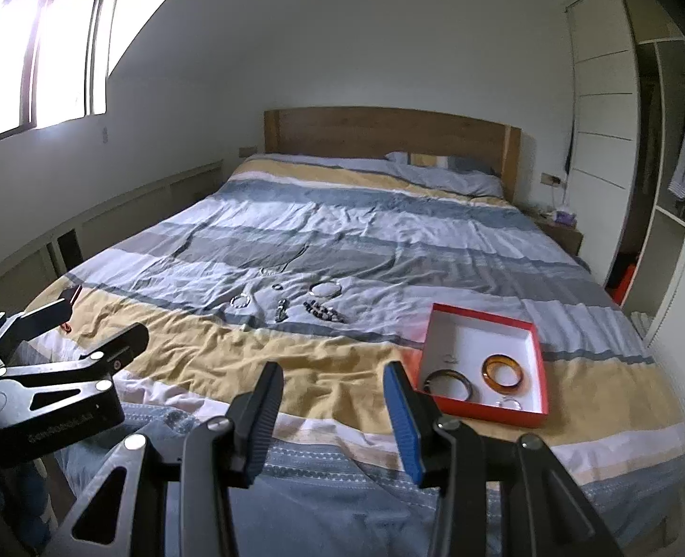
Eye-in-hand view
Of the point at (327, 46) and the point at (224, 192), which one is farther from the camera? Use a full sentence. -> Comparing the point at (224, 192) with the point at (327, 46), the object at greater depth is the point at (327, 46).
Say how far the point at (327, 46) is from the point at (169, 201). Round it. Use a full sentence. -> A string stretched from the point at (327, 46) to the point at (169, 201) would measure 1.6 m.
Let me know the depth of the point at (84, 269). Round it. Use a full sentence. -> The point at (84, 269) is at a depth of 0.6 m.
Estimate depth: the point at (115, 131). Round it. Use a full sentence. -> The z-distance from the camera to the point at (115, 131) is 1.1 m.
How far is the point at (84, 269) to the point at (308, 170)? Round it. Use a full sentence. -> Between the point at (84, 269) and the point at (308, 170), the distance is 1.3 m.
Now find how far the point at (115, 131) is from the point at (321, 83). Round it. Use a full sentence. -> The estimated distance from the point at (115, 131) to the point at (321, 83) is 1.4 m.
Find the distance between the point at (169, 201) and the camera. Round it. Use a full sentence. -> The point at (169, 201) is at a depth of 1.7 m.
What's the depth to the point at (308, 170)? Round it. Use a full sentence. -> The range from the camera to the point at (308, 170) is 1.6 m.
